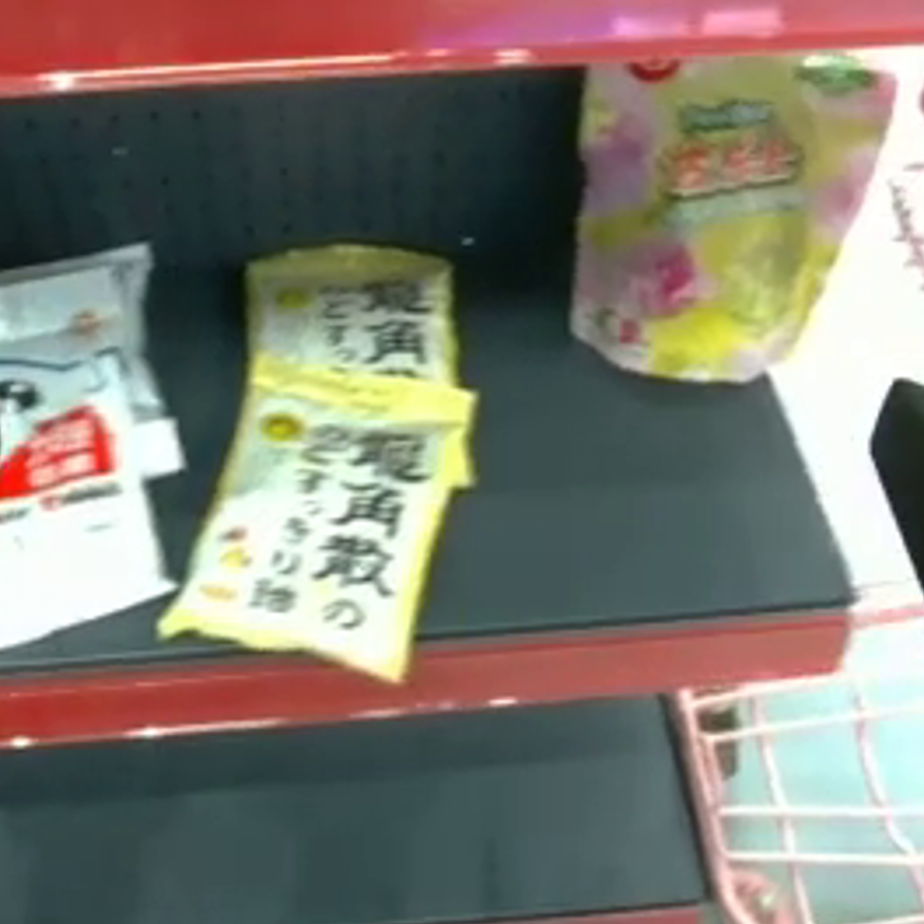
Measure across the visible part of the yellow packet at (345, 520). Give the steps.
True span: about 12.5 cm
Edge pixels: (217, 487), (430, 542)
Apparent span = sqrt((430 - 217)^2 + (542 - 487)^2) = 220 px
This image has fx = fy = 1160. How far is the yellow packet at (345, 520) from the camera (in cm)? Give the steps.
Distance = focal length * true span / apparent span = 1160 * 12.5 / 220 = 65.9 cm
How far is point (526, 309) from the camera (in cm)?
76.4
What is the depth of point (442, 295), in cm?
74.5
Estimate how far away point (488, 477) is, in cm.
69.2
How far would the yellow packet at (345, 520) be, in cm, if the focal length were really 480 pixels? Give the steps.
Distance = focal length * true span / apparent span = 480 * 12.5 / 220 = 27.3 cm
